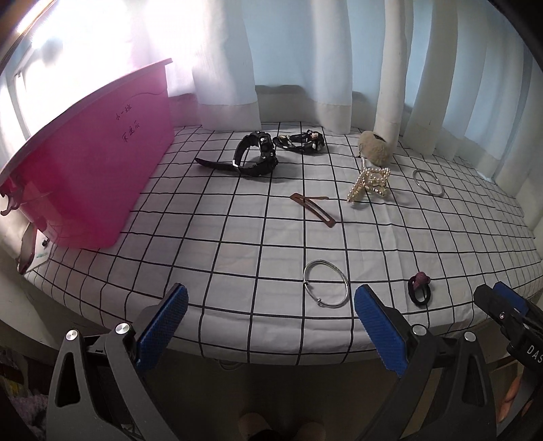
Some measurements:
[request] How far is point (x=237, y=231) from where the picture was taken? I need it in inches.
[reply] 9.5 in
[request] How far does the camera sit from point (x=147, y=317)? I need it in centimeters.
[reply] 7.2 cm
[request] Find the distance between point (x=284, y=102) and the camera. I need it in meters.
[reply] 0.401 m
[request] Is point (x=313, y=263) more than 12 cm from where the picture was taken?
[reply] Yes
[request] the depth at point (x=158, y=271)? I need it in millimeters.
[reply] 207 mm
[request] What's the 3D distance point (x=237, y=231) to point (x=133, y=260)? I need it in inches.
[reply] 5.5 in
